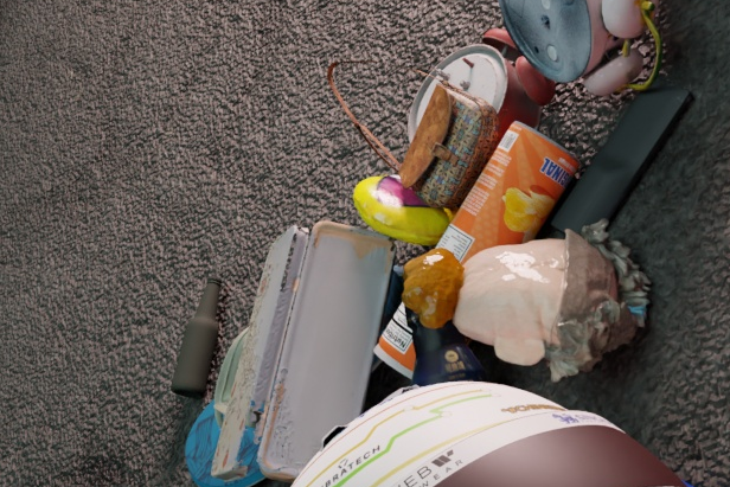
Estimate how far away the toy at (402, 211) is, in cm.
90.5
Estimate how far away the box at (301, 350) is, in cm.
90.0
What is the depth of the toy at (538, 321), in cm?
76.5
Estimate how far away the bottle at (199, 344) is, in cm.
108.3
